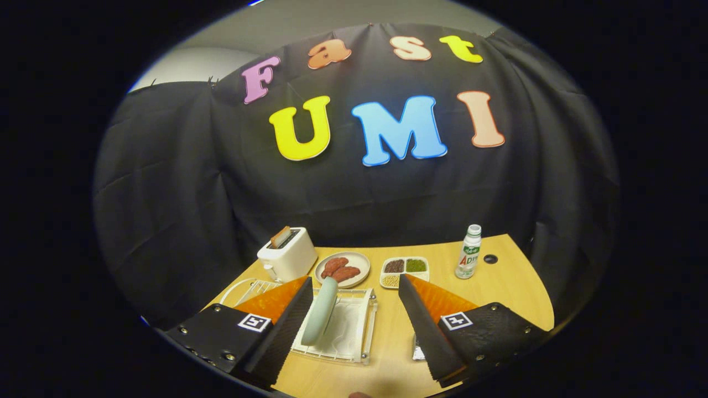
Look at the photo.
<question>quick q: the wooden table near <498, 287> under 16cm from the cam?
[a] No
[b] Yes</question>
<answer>[a]</answer>
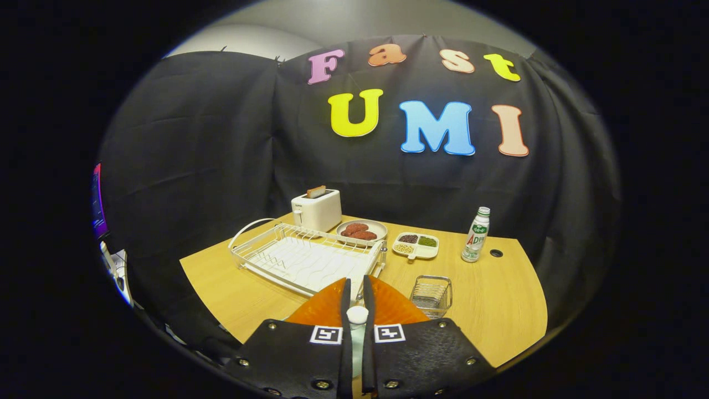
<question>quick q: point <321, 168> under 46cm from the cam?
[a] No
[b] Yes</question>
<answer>[a]</answer>
